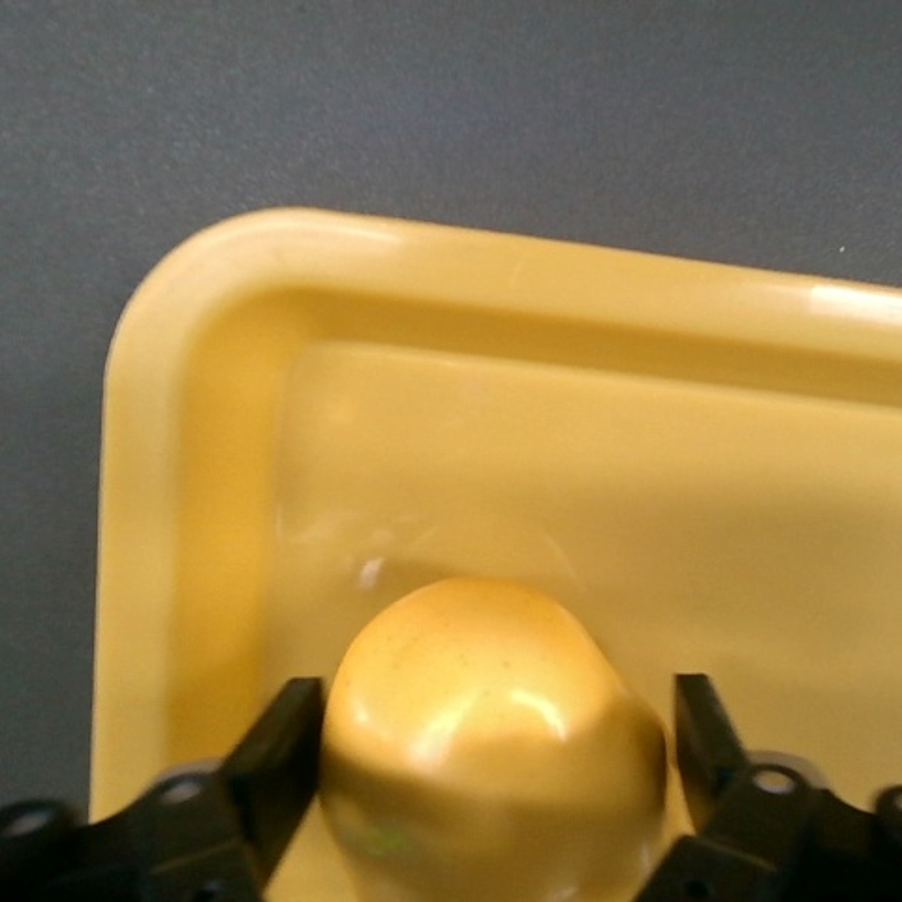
How big is the sideways gap from the hand to the tray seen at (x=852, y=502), and which way? Report lengths in inches. No need to be exact. Right 3 in
What's the vertical misalignment between the gripper heading and the tray, seen in the wrist cam? Report lengths in inches. No need to be exact. Up 2 in
